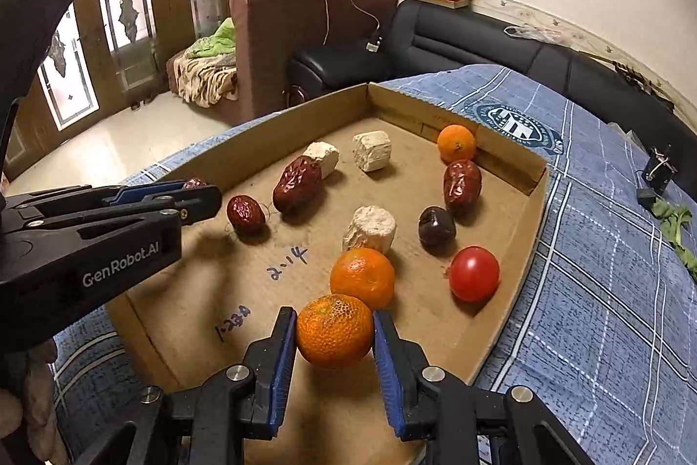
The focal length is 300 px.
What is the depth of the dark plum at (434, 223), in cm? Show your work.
Real size ≈ 2.7 cm
Edges: (428, 207), (443, 247)
Apparent size = √((443 - 428)² + (247 - 207)²) = 43 px
Distance = focal length × real size / apparent size = 300 × 2.7 / 43 = 18.8 cm
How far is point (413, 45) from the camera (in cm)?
124.9
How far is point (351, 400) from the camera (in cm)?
12.4
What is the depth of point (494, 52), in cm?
98.7
